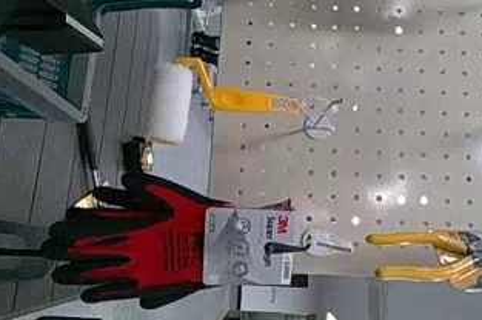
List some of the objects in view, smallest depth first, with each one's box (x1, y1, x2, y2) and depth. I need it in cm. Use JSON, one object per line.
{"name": "red black work glove", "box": [42, 172, 231, 309], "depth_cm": 30.5}
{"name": "yellow paint roller", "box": [145, 58, 302, 143], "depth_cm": 33.6}
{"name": "metal pegboard hook", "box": [303, 98, 345, 140], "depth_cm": 42.7}

